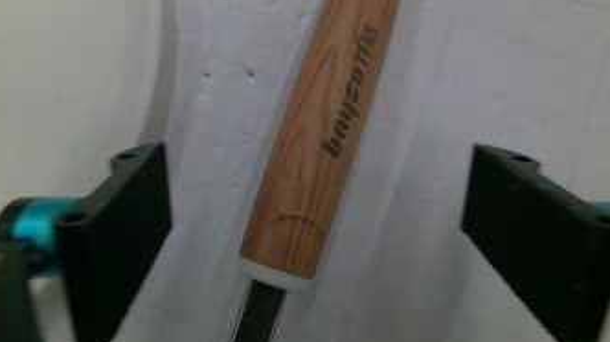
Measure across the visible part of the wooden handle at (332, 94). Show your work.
Actual size ≈ 2.1 cm
Edge pixels: (297, 83), (368, 106)
Size in the image = √((368 − 297)² + (106 − 83)²) = 75 px
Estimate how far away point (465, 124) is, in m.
0.125
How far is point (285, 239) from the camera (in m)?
0.098
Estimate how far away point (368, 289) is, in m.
0.118
